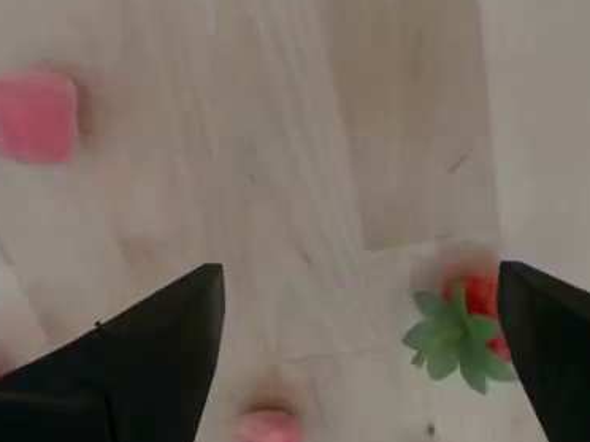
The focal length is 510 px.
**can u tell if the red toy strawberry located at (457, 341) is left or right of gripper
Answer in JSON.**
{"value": "right"}

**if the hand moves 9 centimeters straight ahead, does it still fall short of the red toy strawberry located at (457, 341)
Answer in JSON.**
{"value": false}

